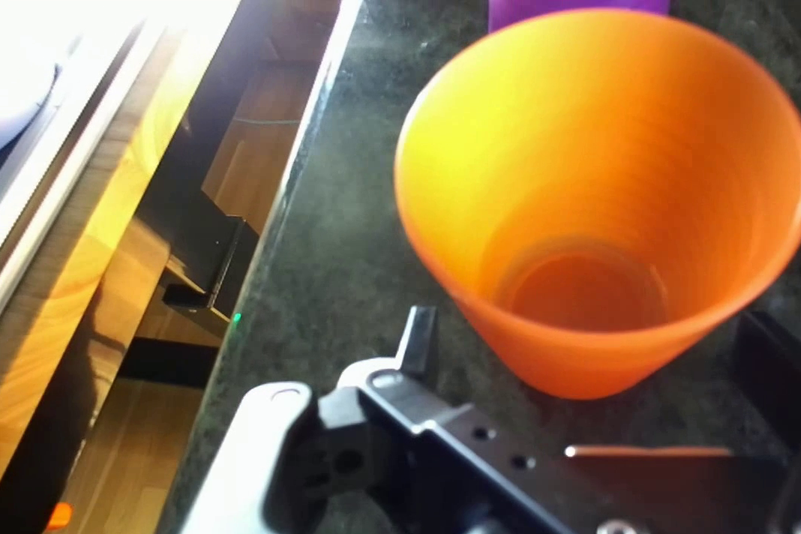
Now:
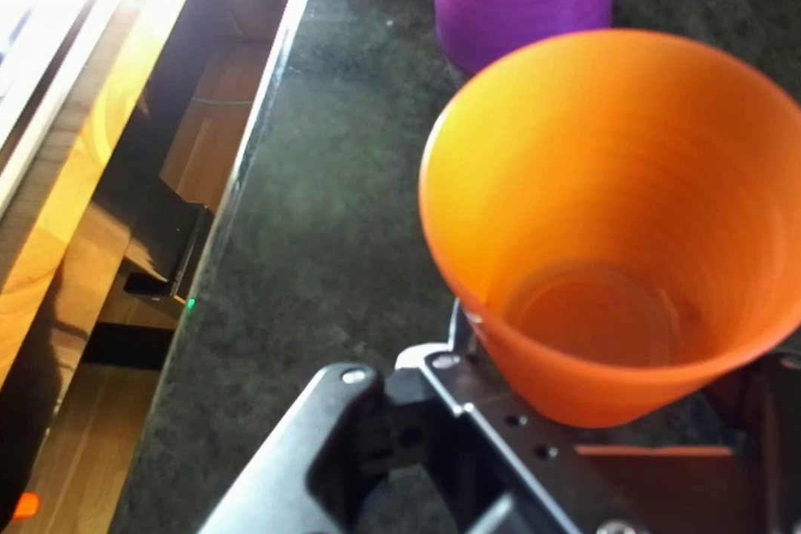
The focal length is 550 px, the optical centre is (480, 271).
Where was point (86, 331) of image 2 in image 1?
[124, 344]
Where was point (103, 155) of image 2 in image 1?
[149, 166]
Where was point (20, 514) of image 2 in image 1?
[54, 523]
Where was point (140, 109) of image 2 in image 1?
[183, 126]
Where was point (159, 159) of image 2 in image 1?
[202, 172]
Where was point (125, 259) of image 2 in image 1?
[165, 270]
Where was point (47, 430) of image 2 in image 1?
[83, 441]
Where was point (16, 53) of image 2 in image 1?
[71, 66]
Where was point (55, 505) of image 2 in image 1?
[83, 519]
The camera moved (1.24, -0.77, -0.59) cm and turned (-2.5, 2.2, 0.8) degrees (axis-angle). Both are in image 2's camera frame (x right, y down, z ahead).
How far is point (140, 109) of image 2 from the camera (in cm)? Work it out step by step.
Same point in image 1: (183, 126)
Lens distortion: small
Without the rotation = (183, 126) rotated by (2.5, -2.2, -0.8) degrees = (149, 101)
Disparity in x = 149 - 140 = 9 px, too small to triangulate
Estimated depth ≈ 43.9 cm
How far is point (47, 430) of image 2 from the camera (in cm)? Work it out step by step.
Same point in image 1: (83, 441)
Lens distortion: small
Without the rotation = (83, 441) rotated by (2.5, -2.2, -0.8) degrees = (58, 425)
Disparity in x = 58 - 47 = 11 px
Pixels from centre = 58 - 480 = -422 px
Depth = (focal length · move right - pixels from centre · move ahead) / disparity = (550 · 1.24 - (-422) · (-0.59)) / 11 = (682 - 248.98) / 11 = 433.02 / 11 = 39.4 cm
